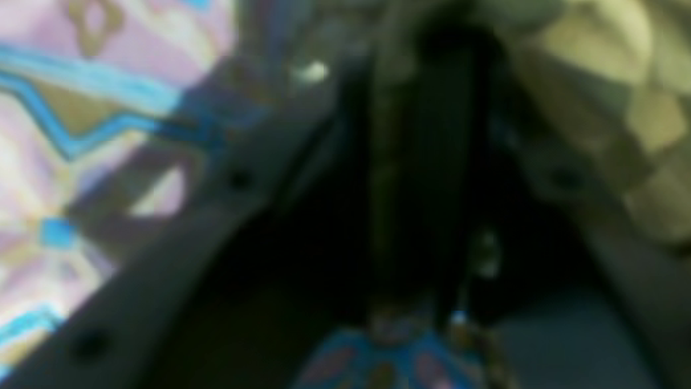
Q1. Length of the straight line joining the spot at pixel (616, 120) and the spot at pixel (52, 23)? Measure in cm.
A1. 12.5

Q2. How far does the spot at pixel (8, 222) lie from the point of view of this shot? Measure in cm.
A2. 18.3

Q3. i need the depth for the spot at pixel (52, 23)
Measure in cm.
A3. 16.2

